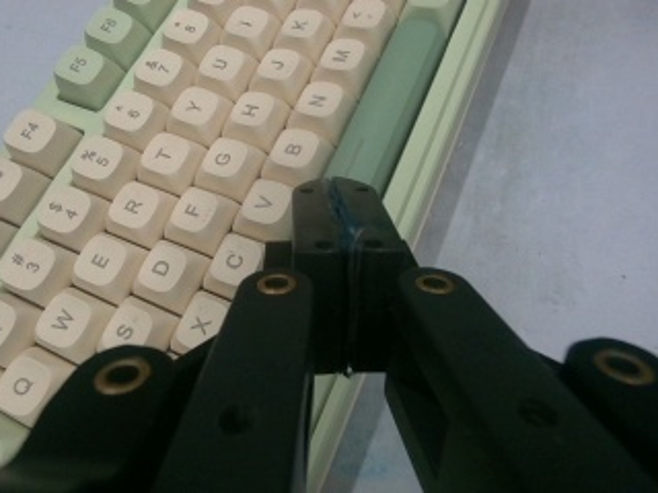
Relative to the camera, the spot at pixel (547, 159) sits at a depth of 15 centimetres.
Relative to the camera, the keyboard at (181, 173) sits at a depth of 13 centimetres.
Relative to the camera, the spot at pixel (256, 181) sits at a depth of 13 centimetres.
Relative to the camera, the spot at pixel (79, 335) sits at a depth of 12 centimetres.
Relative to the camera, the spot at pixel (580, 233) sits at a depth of 14 centimetres.
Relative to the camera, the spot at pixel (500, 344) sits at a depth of 7 centimetres.
